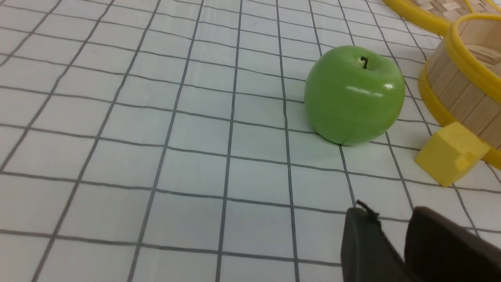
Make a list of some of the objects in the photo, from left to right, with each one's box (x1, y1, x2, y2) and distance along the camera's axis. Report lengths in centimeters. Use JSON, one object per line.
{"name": "green apple", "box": [305, 46, 405, 145], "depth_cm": 26.1}
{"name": "yellow cube", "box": [415, 122, 489, 187], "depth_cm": 27.9}
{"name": "yellow woven basket", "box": [418, 14, 501, 169], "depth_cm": 33.4}

